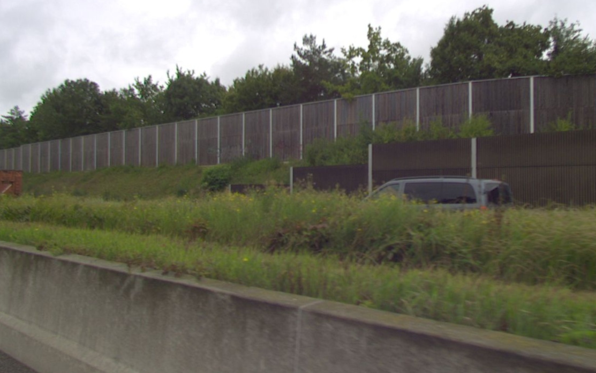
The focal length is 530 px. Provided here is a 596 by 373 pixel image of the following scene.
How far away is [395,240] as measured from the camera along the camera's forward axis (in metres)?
4.32

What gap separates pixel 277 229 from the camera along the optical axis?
208 inches

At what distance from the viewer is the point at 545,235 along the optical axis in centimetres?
350

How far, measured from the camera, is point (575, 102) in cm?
3299

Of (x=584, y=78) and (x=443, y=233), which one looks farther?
(x=584, y=78)

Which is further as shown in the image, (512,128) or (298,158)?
(298,158)

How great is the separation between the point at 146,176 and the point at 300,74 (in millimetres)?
23580

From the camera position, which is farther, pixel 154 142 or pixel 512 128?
pixel 154 142

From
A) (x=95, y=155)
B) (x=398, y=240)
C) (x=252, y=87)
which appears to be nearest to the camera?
(x=398, y=240)

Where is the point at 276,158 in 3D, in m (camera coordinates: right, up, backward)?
(-1.89, 2.47, -49.09)

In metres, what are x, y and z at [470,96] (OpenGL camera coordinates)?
(11.88, 6.00, -35.89)

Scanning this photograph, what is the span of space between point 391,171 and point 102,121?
56.2 m

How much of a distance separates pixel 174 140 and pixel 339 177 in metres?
36.0

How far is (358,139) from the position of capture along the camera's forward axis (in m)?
39.7

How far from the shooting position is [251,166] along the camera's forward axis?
161ft

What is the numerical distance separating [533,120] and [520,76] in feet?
10.5

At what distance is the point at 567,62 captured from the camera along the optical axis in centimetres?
3309

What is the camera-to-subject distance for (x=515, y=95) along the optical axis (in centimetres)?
3444

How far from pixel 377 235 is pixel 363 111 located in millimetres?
38128

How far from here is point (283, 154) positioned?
159ft

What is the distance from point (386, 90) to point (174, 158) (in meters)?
29.1

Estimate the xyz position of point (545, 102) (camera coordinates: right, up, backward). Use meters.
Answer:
(16.14, 5.30, -33.67)

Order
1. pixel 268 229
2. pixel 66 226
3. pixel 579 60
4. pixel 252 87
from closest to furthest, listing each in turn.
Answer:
pixel 268 229
pixel 66 226
pixel 579 60
pixel 252 87
